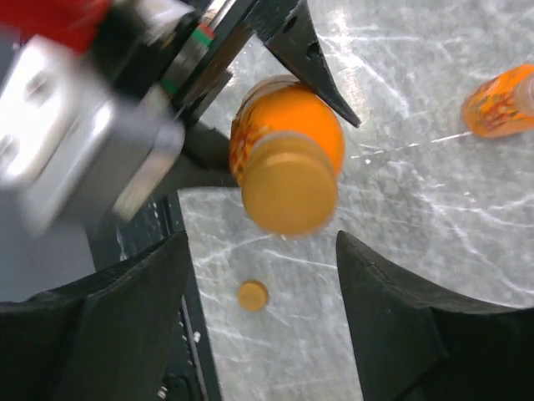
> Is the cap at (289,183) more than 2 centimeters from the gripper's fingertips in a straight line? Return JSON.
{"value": true}
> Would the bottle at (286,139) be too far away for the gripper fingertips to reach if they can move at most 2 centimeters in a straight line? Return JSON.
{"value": true}
